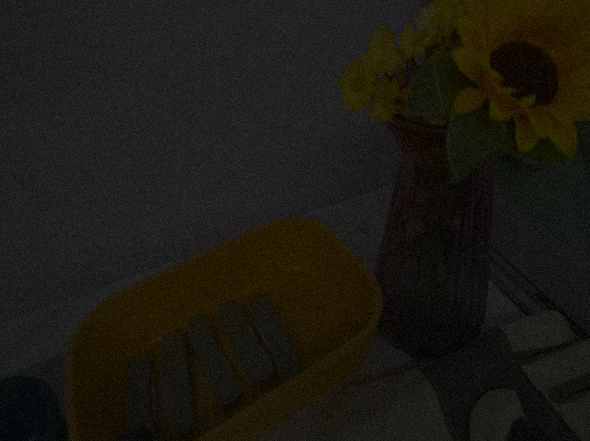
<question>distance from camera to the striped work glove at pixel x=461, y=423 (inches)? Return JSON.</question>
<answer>{"answer_in": 10.4}</answer>
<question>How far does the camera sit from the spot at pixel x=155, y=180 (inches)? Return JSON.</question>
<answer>{"answer_in": 17.6}</answer>
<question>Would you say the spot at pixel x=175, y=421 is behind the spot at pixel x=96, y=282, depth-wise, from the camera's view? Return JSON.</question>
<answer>{"answer": false}</answer>
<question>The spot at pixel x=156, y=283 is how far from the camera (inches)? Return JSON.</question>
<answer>{"answer_in": 14.3}</answer>
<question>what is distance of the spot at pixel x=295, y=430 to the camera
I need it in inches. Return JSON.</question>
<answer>{"answer_in": 11.8}</answer>
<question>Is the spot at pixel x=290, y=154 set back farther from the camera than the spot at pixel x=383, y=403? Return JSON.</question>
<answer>{"answer": true}</answer>
